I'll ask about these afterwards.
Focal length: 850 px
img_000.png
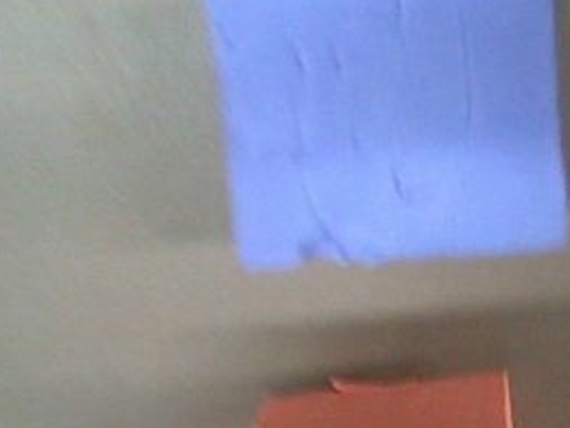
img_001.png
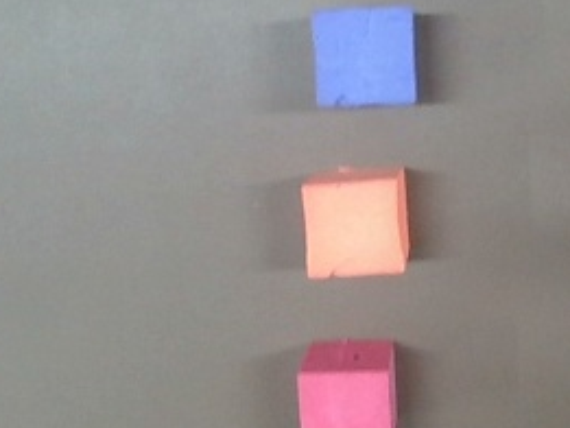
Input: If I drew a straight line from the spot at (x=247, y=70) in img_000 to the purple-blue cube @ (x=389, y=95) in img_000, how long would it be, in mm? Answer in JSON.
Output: {"estimate_mm": 25}
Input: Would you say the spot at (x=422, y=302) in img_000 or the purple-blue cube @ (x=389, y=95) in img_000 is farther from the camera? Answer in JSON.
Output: {"estimate": "spot at (x=422, y=302) in img_000"}
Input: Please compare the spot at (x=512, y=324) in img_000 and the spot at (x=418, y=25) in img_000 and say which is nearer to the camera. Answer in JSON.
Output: {"estimate": "spot at (x=418, y=25) in img_000"}
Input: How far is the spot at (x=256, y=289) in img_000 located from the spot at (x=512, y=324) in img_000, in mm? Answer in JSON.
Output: {"estimate_mm": 66}
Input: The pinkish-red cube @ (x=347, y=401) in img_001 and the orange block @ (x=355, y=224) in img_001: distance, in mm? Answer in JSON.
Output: {"estimate_mm": 117}
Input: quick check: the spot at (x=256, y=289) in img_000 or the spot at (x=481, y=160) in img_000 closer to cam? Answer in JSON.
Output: {"estimate": "spot at (x=481, y=160) in img_000"}
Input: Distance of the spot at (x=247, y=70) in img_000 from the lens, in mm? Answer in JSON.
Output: {"estimate_mm": 149}
